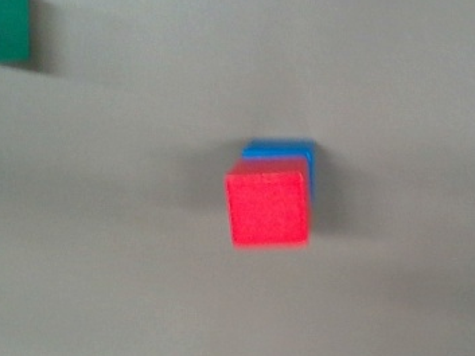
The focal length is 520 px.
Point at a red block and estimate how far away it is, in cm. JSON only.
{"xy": [267, 190], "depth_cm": 32.9}
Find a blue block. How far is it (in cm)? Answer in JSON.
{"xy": [260, 149], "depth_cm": 38.1}
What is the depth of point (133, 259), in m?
0.455
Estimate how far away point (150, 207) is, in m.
0.436
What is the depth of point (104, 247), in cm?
45.2
